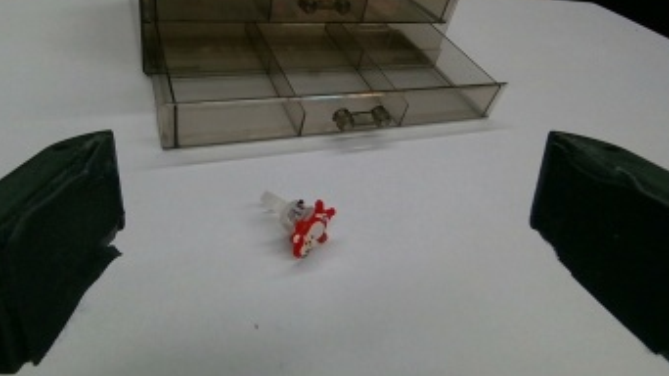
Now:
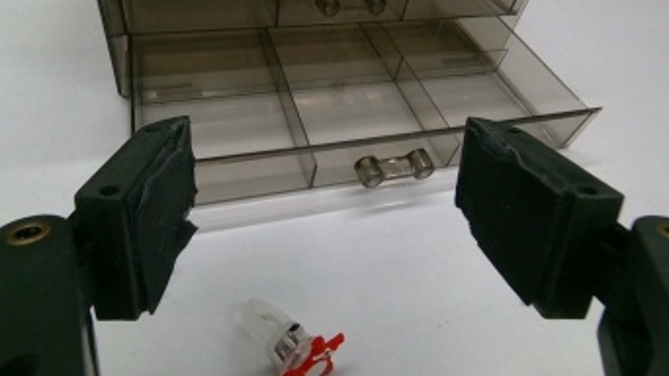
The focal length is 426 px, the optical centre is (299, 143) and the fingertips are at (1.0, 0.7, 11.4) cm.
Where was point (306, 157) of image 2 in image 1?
[294, 109]
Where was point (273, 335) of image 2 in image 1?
[285, 208]
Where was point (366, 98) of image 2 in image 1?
[336, 82]
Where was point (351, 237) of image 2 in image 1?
[332, 166]
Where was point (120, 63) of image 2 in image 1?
[148, 45]
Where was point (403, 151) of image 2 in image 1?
[368, 107]
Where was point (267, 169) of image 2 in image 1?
[264, 120]
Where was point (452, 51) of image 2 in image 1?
[400, 49]
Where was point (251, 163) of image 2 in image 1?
[254, 111]
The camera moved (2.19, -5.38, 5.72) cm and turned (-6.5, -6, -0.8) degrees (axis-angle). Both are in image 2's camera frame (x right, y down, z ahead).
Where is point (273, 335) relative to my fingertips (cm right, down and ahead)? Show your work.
Same point in image 1: (285, 208)
Lens distortion: small
With the camera's turn undone = (285, 208) rotated by (6.5, 6, 0.8) degrees = (329, 159)
Parallax in y = 159 - 335 = -176 px
Pixels from centre = 159 - 143 = 16 px
Depth = (focal length * move down - pixels from centre * move ahead) / parallax = (426 * (-5.38) - 16 * 5.72) / (-176) = (-2291.88 - 91.52) / (-176) = -2383.4 / (-176) = 13.5 cm
Right of the camera = (x - centre x) * depth / focal length = (273 - 299) * 13.5 / 426 = -0.8 cm
Down from the camera = (y - centre y) * depth / focal length = (335 - 143) * 13.5 / 426 = 6.1 cm
From the fingertips = (right, down, depth) - fingertips = (-0.8, 6.1, 13.5) - (1.0, 0.7, 11.4) = (-1.8, 5.4, 2.1) cm
Between the fingers? no
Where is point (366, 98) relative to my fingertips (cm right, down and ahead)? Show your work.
Same point in image 1: (336, 82)
Lens distortion: small
With the camera's turn undone = (336, 82) rotated by (6.5, 6, 0.8) degrees = (384, 31)
Parallax in y = 31 - 98 = -67 px
Pixels from centre = 31 - 143 = -112 px
Depth = (focal length * move down - pixels from centre * move ahead) / parallax = (426 * (-5.38) - (-112) * 5.72) / (-67) = (-2291.88 - (-640.64)) / (-67) = -1651.24 / (-67) = 24.6 cm
Right of the camera = (x - centre x) * depth / focal length = (366 - 299) * 24.6 / 426 = 3.9 cm
Down from the camera = (y - centre y) * depth / focal length = (98 - 143) * 24.6 / 426 = -2.6 cm
From the fingertips = (right, down, depth) - fingertips = (3.9, -2.6, 24.6) - (1.0, 0.7, 11.4) = (2.9, -3.3, 13.2) cm
Between the fingers? no
